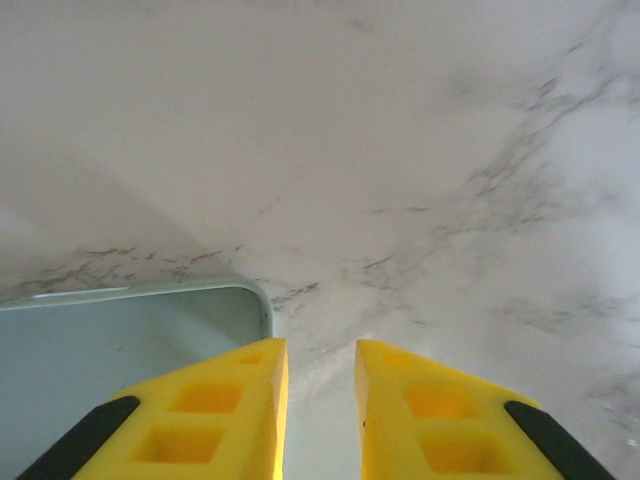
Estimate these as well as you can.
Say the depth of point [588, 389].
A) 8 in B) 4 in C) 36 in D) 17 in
A

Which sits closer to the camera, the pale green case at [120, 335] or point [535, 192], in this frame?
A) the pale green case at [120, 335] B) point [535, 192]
A

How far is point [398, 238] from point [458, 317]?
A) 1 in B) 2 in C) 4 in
B

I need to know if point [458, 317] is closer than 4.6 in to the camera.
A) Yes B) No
B

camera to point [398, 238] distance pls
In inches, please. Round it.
6 in

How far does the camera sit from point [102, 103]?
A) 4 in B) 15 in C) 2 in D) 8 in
A

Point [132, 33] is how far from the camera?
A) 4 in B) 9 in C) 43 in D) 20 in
A

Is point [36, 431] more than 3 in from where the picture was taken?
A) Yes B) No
A

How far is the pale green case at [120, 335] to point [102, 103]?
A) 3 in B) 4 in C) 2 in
A

